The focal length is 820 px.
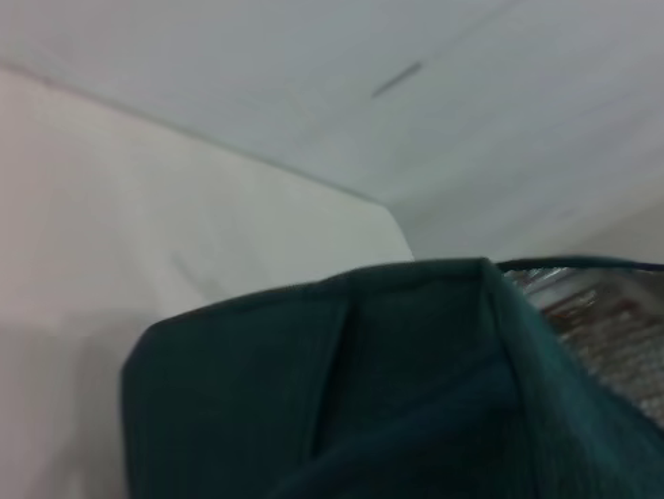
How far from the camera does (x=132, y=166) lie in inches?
19.13

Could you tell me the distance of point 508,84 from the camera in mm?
714

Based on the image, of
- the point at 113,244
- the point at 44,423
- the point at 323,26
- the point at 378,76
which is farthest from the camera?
the point at 378,76

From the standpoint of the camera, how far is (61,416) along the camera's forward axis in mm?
344

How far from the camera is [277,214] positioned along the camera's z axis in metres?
0.627

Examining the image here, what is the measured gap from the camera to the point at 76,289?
1.280 ft

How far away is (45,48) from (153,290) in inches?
5.34

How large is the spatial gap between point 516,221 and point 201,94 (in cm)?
78.0

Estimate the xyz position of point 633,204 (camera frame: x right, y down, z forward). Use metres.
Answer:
(0.551, -0.083, 1.494)

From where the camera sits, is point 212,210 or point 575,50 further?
point 575,50

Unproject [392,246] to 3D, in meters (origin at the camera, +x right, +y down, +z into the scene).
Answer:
(0.061, -0.003, 0.833)

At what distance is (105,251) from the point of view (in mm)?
423

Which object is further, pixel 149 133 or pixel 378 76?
pixel 378 76

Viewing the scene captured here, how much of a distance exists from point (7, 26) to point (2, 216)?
9.7 cm

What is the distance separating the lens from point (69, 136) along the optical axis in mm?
447

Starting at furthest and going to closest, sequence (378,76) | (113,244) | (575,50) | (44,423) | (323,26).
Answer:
(575,50), (378,76), (323,26), (113,244), (44,423)

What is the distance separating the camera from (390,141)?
2.381 ft

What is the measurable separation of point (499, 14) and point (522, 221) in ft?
2.233

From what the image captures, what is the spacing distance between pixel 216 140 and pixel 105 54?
148mm

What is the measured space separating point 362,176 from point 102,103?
0.328 meters

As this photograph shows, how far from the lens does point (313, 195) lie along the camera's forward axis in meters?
0.715

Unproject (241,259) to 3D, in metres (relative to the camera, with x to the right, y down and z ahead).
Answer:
(-0.059, 0.007, 0.545)
